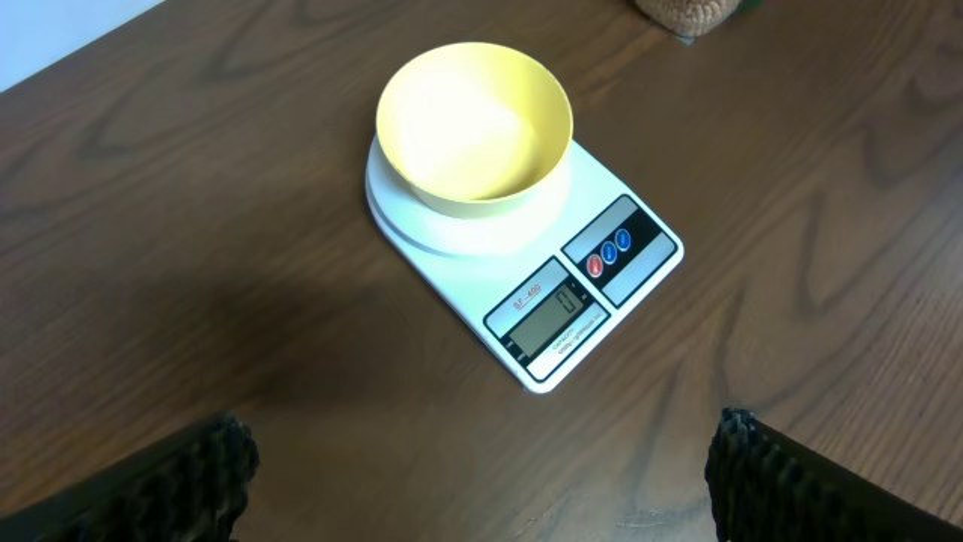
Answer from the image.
Q1. fingertips to the white scale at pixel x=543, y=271 under 10 cm? Write 1 for yes and 0 for no.
A1. 0

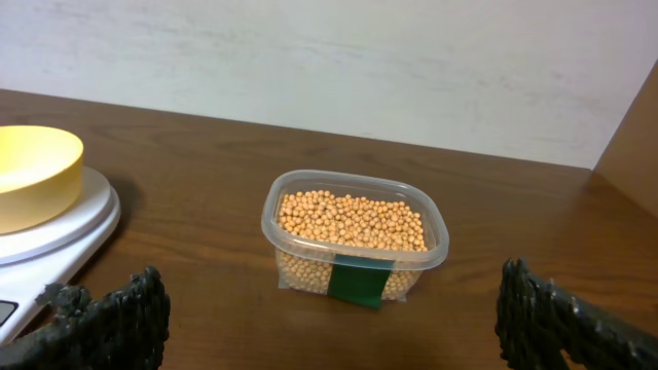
Q2. fingertips to the green label under 10 cm? Write 1 for yes and 0 for no.
A2. 0

